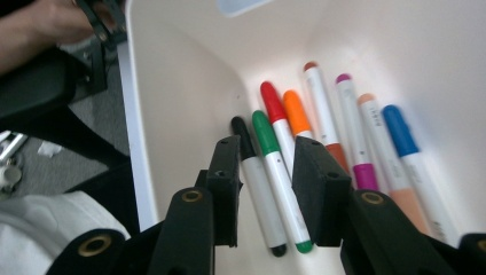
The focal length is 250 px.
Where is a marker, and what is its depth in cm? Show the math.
Location: (288, 203)
Endpoints: (257, 112), (304, 252)
Size in the image = sqrt((304 - 257)**2 + (252 - 112)**2) = 148 px
Actual size ~ 13.1 cm
Depth = focal length * actual size / size in the image = 250 * 13.1 / 148 = 22.1 cm
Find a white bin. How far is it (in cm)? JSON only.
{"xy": [407, 45], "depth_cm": 19.2}
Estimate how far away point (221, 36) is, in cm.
21.2
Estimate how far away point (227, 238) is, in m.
0.077
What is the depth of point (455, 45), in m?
0.152
